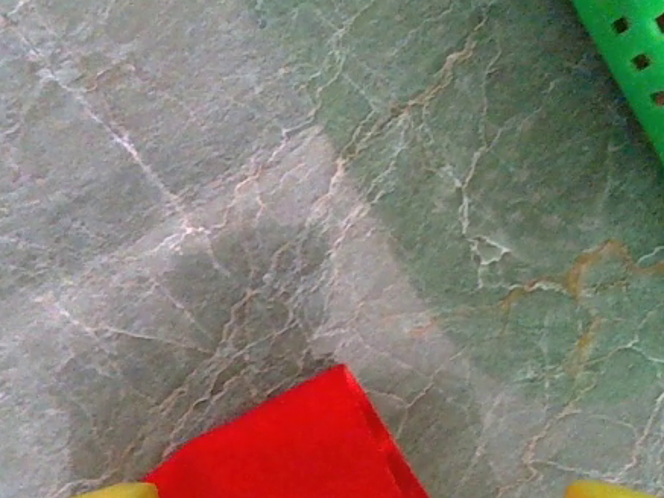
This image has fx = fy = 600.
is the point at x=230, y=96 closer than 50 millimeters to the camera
No.
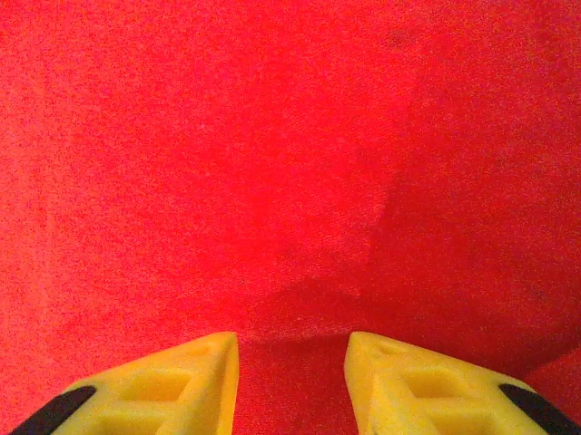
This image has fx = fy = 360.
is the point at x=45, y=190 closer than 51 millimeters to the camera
No.
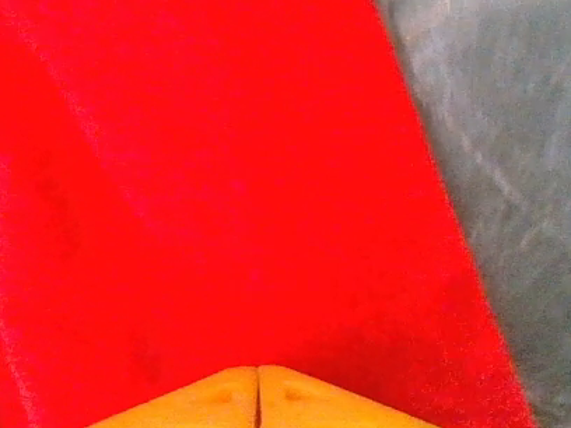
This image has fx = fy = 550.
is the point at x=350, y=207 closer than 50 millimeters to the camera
No.
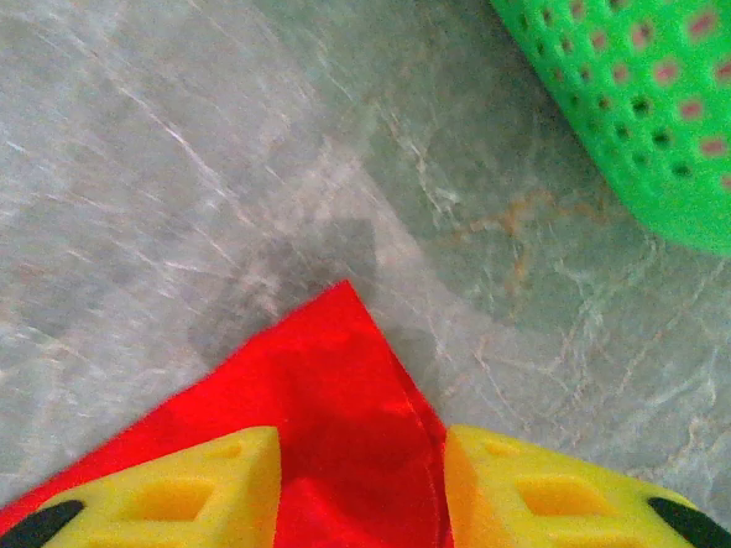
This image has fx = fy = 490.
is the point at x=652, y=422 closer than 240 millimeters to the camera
Yes.
